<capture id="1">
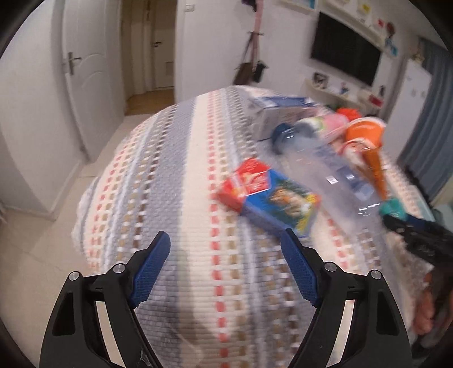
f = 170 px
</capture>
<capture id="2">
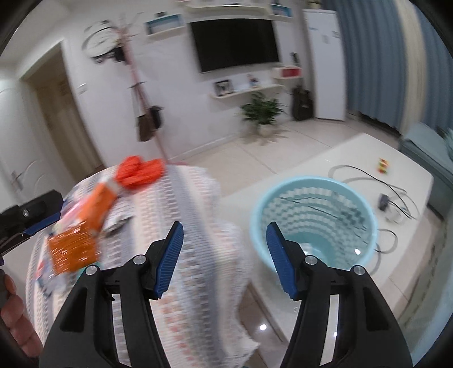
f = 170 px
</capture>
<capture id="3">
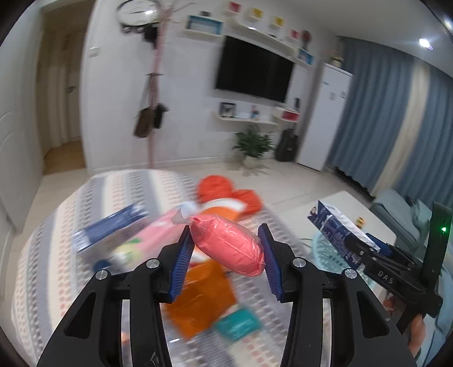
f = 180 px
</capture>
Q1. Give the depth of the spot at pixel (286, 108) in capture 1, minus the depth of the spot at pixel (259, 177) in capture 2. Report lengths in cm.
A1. -124.8 cm.

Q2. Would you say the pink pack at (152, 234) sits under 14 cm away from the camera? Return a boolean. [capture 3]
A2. False

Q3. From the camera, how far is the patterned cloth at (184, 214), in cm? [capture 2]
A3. Roughly 27.2 cm.

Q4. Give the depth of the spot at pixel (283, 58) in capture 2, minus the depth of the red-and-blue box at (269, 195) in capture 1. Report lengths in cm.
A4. 160.2 cm.

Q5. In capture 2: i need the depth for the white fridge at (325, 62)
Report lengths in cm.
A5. Roughly 157.7 cm.

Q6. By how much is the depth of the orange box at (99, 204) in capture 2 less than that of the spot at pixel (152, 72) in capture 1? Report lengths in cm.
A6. 220.1 cm.

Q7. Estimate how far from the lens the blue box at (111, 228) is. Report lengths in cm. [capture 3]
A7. Roughly 20.2 cm.

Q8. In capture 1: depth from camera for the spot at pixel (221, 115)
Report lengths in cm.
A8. Roughly 29.1 cm.

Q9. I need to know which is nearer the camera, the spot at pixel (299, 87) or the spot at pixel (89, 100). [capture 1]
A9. The spot at pixel (89, 100).

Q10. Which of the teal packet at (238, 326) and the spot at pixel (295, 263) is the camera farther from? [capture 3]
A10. The teal packet at (238, 326).

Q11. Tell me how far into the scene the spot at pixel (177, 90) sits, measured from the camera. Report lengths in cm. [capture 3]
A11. Roughly 150.3 cm.

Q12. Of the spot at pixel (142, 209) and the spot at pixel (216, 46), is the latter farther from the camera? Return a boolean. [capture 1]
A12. True

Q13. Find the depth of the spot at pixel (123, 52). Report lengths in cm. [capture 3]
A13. Roughly 103.0 cm.

